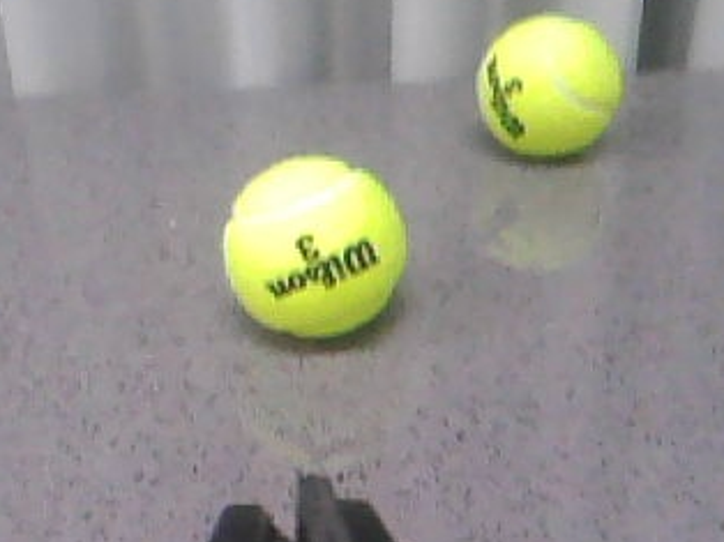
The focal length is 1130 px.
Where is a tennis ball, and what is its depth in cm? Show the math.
Pixel: (317, 231)
Edge pixels: (278, 331), (348, 163)
Size in the image = sqrt((348 - 278)^2 + (331 - 163)^2) = 182 px
Physical size: about 6.4 cm
Distance = focal length * physical size / size in the image = 1130 * 6.4 / 182 = 39.7 cm
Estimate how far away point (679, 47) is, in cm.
65.3
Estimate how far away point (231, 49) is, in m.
0.635
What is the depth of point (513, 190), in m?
0.521
